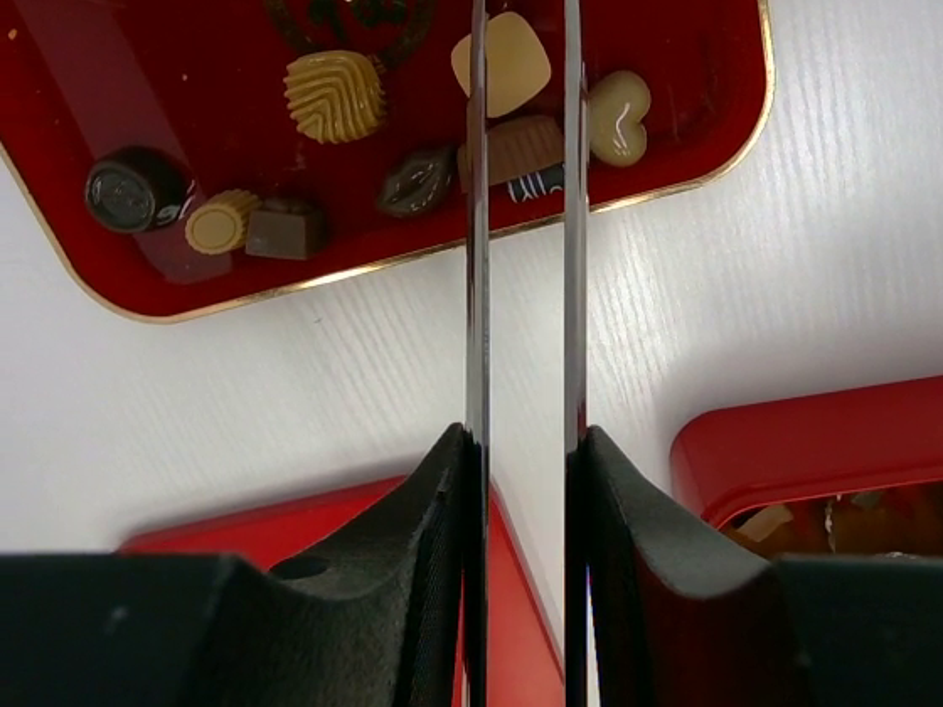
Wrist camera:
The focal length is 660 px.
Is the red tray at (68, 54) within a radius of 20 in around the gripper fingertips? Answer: yes
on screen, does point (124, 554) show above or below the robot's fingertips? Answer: Point (124, 554) appears below the robot's fingertips in the image.
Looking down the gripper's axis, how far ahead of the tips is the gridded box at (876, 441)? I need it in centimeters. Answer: About 4.0 cm.
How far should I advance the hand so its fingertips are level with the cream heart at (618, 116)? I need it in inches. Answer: Something like 4.3 in.
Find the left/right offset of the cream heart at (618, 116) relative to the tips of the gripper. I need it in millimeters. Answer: Something like 29 mm right.
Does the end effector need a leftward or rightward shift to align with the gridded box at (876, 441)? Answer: I'd say right.
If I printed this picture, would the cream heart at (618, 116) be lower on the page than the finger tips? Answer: No.
